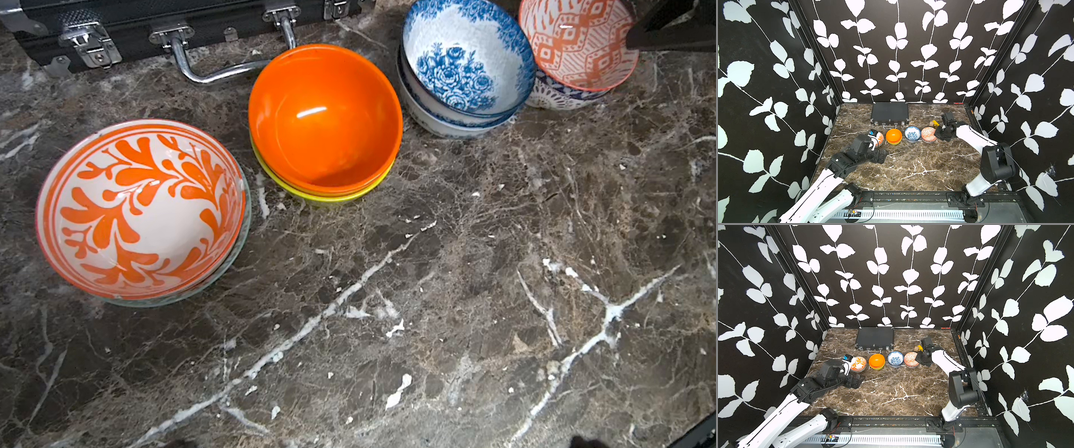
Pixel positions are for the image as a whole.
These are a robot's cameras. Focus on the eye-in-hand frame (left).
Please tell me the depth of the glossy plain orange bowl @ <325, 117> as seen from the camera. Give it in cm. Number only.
32.0

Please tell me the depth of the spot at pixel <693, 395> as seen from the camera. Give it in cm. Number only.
31.9

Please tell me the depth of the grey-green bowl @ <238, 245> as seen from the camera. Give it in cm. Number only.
24.5

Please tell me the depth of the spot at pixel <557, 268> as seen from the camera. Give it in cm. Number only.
34.1

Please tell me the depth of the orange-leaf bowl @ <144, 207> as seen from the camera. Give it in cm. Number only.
28.3

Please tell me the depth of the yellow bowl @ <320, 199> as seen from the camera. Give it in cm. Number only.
27.4

